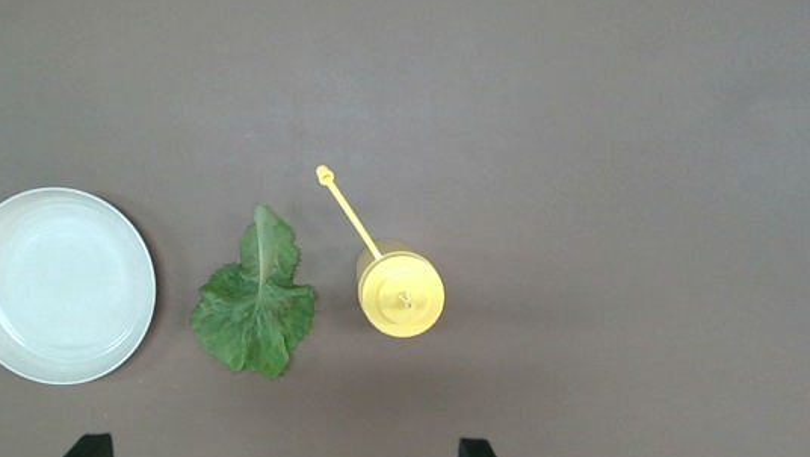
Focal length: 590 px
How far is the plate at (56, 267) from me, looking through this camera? 596mm
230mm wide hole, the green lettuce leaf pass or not Yes
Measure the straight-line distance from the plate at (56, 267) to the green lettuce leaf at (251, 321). 209mm
